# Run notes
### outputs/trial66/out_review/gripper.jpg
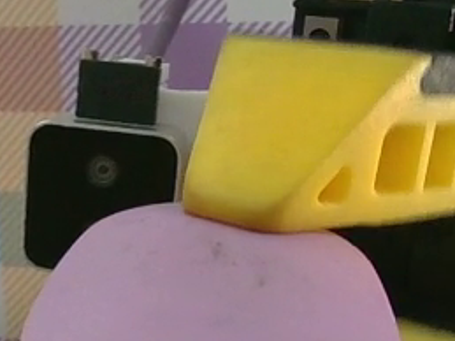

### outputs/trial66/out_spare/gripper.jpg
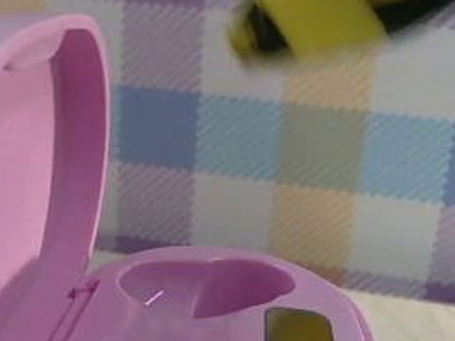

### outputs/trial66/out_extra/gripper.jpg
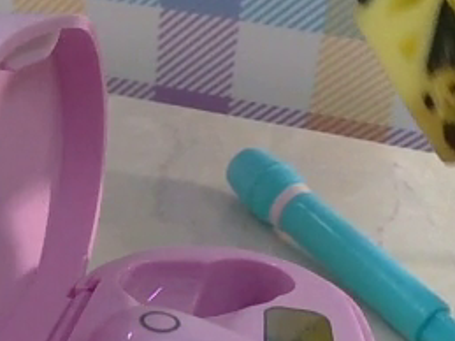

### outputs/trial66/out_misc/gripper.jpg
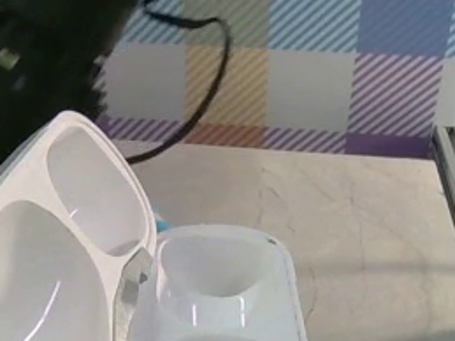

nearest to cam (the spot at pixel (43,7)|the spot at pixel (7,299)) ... the spot at pixel (7,299)
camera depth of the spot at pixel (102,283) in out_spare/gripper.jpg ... 91 millimeters
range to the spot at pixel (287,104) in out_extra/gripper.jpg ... 768 millimeters
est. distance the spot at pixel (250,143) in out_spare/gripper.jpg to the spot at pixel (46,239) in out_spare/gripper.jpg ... 645 millimeters
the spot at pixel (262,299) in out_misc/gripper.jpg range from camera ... 84 millimeters
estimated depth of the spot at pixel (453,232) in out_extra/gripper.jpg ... 549 millimeters
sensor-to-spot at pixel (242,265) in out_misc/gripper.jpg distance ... 95 millimeters
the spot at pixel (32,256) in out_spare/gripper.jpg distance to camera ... 96 millimeters
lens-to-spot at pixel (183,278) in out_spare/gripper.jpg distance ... 100 millimeters
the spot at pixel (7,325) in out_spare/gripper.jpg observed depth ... 87 millimeters
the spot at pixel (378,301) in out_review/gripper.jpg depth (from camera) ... 78 millimeters
